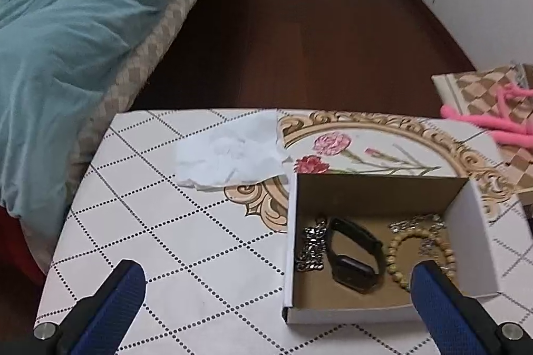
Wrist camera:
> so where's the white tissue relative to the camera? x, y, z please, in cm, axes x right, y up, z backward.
[-3.8, 1.9, -37.1]
